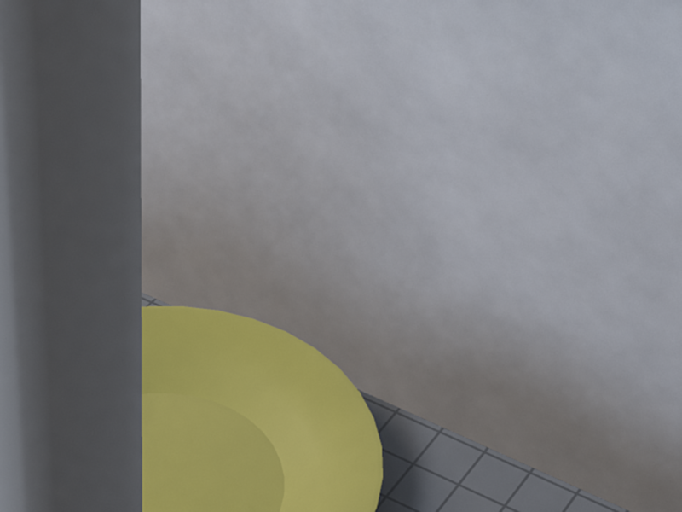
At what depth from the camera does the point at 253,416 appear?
1.050 m

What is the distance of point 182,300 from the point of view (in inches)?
58.61

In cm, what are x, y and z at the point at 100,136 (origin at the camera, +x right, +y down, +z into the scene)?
(-4.9, -2.5, 40.1)

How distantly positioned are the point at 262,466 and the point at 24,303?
2.033ft

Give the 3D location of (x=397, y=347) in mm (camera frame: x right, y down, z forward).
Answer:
(40, 65, 1380)

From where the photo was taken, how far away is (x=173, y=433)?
104.1cm

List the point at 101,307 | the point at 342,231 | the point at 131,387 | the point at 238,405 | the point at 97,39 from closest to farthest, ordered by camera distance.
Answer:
the point at 97,39
the point at 101,307
the point at 131,387
the point at 238,405
the point at 342,231

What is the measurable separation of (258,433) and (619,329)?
30.7cm

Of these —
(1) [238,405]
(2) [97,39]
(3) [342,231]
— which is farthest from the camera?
(3) [342,231]

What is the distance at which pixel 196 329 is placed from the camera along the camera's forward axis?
3.552 feet

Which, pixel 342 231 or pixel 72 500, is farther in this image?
pixel 342 231

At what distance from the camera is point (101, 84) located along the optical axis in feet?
1.293

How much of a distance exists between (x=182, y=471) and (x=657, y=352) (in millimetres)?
362

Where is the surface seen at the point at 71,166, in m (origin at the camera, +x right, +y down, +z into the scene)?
(-0.055, -0.018, 0.398)

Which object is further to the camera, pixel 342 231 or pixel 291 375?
pixel 342 231

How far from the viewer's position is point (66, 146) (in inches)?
15.52

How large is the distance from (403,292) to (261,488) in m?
0.354

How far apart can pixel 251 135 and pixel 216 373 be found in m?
0.306

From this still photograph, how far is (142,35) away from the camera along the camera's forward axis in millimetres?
1341

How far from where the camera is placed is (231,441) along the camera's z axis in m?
1.037

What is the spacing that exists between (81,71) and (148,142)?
3.350 ft

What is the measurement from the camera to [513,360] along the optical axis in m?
1.320
